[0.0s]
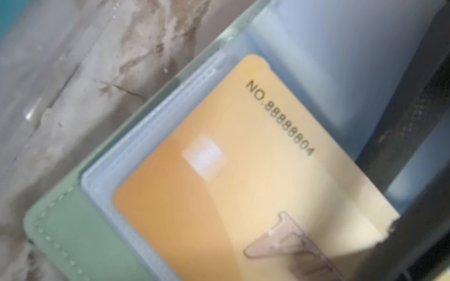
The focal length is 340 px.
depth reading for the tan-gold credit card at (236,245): 9.4 centimeters
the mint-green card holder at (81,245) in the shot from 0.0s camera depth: 9.2 centimeters
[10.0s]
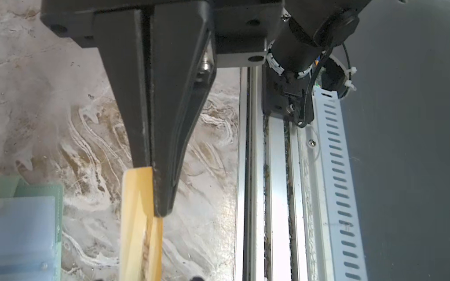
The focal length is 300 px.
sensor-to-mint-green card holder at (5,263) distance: 23.2 centimeters
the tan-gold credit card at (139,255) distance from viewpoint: 9.8 centimeters
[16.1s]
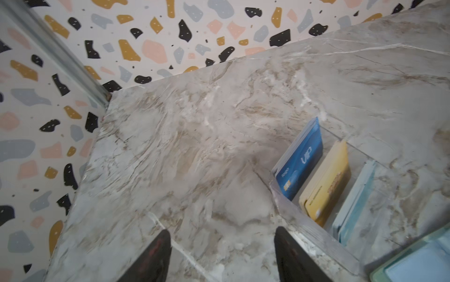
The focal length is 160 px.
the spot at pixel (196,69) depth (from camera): 42.9 centimeters
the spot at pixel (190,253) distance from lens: 21.4 centimeters
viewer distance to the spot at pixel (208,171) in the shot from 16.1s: 27.0 centimeters
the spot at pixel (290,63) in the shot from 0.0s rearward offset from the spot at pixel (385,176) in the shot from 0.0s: 2.0 centimeters
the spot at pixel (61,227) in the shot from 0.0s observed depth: 9.1 centimeters
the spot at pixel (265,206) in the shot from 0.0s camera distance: 9.5 centimeters
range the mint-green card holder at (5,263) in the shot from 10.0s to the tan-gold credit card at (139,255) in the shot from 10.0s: 22.7 centimeters
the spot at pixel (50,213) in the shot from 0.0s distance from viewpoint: 9.2 centimeters
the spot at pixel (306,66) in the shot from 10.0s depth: 47.2 centimeters
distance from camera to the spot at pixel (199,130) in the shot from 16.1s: 31.9 centimeters
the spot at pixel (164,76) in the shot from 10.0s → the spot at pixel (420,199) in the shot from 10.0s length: 45.3 centimeters
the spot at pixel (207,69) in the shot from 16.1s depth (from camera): 41.8 centimeters
